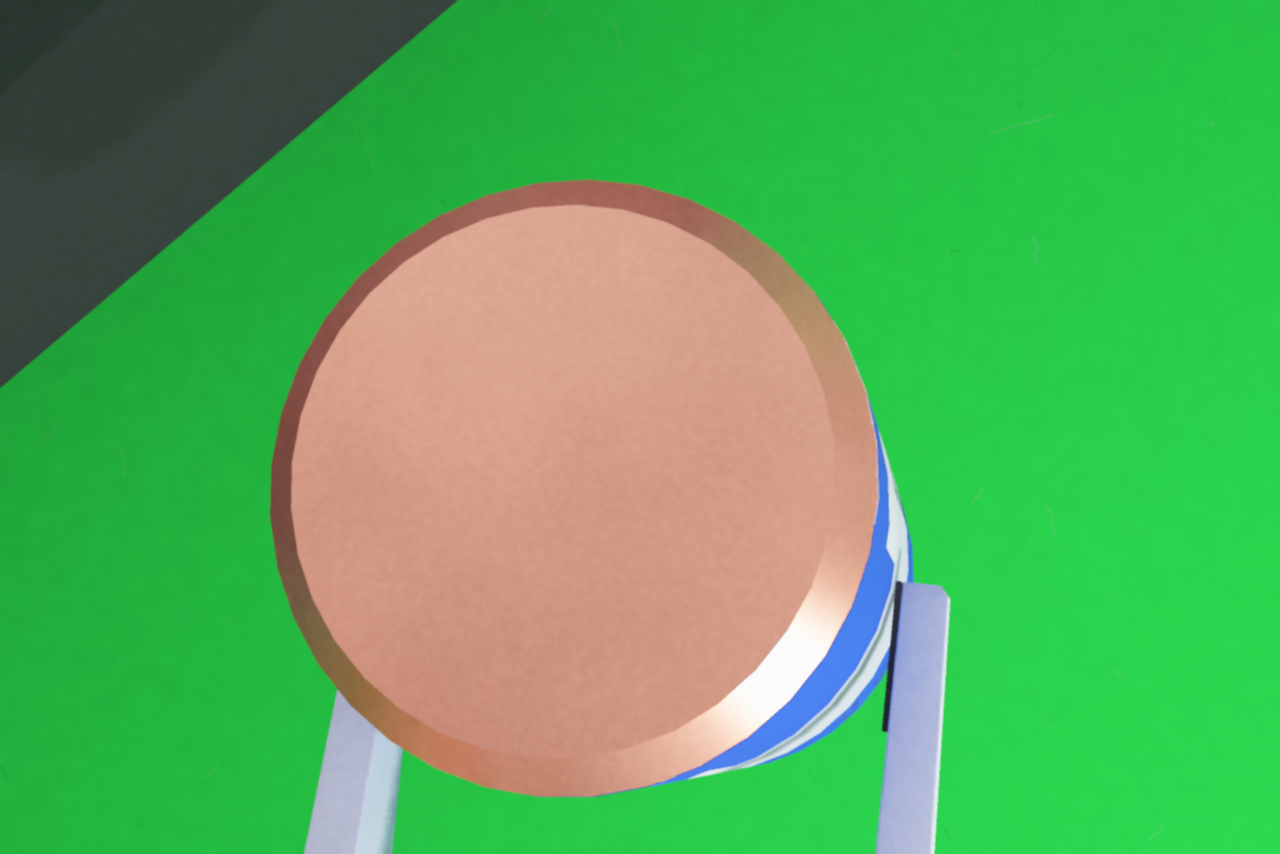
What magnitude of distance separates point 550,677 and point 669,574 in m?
0.02

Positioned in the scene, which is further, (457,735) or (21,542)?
(21,542)

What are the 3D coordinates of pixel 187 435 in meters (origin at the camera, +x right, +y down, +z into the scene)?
(-0.122, 0.002, 0.478)

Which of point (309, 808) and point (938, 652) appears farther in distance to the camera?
point (309, 808)

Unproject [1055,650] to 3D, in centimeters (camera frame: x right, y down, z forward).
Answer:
(11.1, 6.0, 47.4)

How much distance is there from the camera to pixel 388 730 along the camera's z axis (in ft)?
0.61

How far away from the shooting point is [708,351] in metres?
0.18

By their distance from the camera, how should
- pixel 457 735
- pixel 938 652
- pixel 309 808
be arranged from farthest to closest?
pixel 309 808
pixel 938 652
pixel 457 735

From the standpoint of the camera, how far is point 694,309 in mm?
184

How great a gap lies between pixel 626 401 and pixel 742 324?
0.047 feet

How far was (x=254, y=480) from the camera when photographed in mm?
477

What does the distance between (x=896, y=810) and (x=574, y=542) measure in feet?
0.23

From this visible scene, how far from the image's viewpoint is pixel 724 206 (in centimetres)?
48.4

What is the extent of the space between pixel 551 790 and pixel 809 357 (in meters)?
0.05

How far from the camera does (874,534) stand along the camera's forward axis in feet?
0.60

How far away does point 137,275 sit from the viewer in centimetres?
48.2

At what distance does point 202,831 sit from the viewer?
1.538ft

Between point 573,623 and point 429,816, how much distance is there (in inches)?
11.99

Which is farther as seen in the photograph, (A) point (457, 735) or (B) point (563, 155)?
(B) point (563, 155)

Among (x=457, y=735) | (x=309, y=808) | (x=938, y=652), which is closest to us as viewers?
(x=457, y=735)

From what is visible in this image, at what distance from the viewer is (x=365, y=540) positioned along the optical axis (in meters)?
0.19

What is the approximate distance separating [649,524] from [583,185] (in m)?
0.04

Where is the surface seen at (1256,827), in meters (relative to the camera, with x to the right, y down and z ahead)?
(0.164, 0.106, 0.470)
